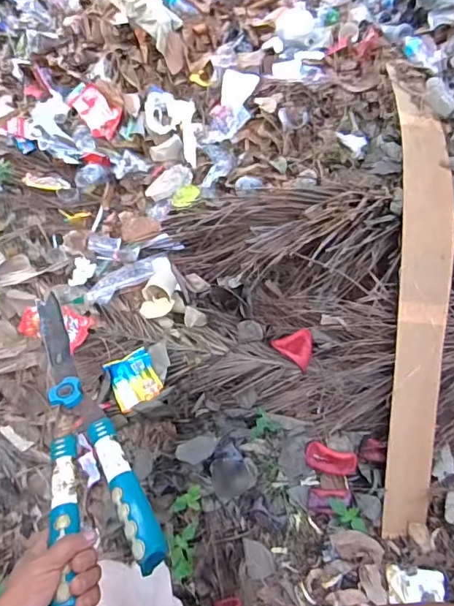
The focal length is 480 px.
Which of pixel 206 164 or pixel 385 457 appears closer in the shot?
pixel 385 457

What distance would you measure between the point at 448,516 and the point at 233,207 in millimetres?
1075

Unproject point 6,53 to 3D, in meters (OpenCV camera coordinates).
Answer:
(-0.862, -0.972, 1.963)

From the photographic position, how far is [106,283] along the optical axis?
1528mm

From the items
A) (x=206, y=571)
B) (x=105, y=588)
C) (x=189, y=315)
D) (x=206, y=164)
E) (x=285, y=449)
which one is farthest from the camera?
(x=206, y=164)

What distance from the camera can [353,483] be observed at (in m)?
1.290

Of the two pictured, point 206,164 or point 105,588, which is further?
point 206,164

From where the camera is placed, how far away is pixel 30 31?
1903 mm

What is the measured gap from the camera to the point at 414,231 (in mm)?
1341

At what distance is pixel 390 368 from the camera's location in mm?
1323

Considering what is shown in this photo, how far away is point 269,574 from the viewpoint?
1205 millimetres

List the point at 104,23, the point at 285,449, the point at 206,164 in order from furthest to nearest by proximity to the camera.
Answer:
the point at 104,23, the point at 206,164, the point at 285,449

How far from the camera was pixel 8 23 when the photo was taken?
1.995 metres

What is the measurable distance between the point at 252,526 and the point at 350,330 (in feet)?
2.027

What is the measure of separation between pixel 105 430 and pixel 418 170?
1.199m

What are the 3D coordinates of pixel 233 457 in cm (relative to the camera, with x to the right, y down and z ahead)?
(1.9, 42.4, 131.1)

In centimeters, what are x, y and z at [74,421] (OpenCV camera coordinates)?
(-19.5, 15.2, 62.1)

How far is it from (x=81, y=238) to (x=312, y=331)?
32.64 inches

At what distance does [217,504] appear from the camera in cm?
126.0

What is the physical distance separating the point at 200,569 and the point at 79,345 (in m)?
0.702

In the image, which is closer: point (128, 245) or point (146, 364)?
point (146, 364)

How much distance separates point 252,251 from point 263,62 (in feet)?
2.518

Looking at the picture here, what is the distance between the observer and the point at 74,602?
1.405 feet
